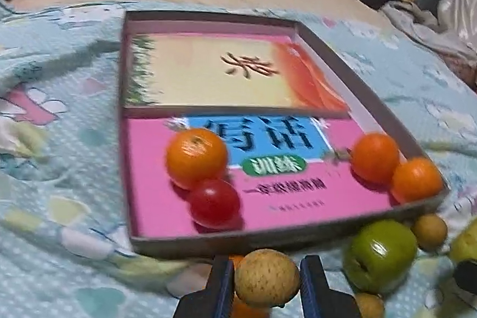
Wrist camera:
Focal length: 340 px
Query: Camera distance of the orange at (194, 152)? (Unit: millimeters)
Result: Approx. 192 millimeters.
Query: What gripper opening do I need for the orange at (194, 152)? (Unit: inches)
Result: Approx. 1.5 inches.
